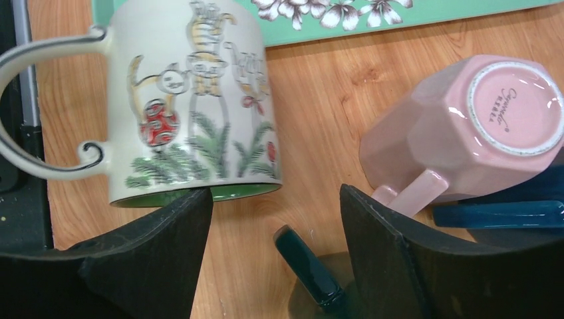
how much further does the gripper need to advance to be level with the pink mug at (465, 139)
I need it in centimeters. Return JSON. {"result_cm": 1.0}
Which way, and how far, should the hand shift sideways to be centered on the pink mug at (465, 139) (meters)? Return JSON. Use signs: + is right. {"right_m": 0.093}
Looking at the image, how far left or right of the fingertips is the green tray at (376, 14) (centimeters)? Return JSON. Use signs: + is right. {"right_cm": 9.6}
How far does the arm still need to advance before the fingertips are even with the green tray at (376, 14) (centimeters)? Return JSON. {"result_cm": 18.9}
